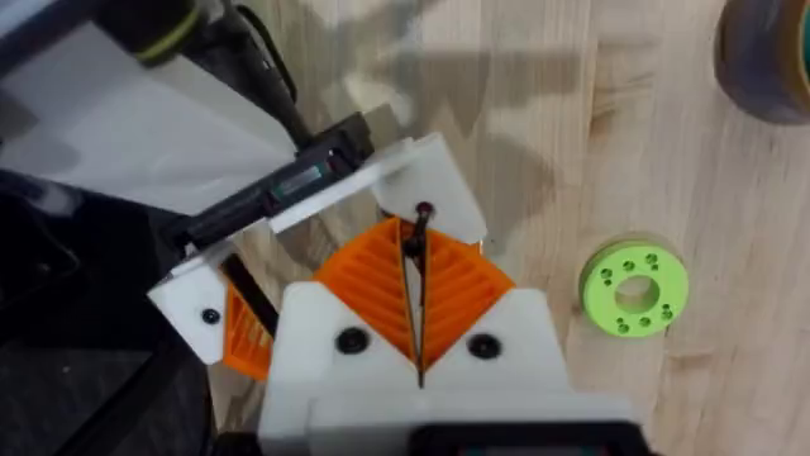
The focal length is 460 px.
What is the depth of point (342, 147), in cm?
19.8
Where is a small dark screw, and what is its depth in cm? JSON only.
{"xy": [352, 340], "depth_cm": 13.9}
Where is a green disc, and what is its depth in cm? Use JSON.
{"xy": [634, 280], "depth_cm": 41.4}
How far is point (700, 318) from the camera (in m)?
0.425
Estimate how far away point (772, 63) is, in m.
0.288
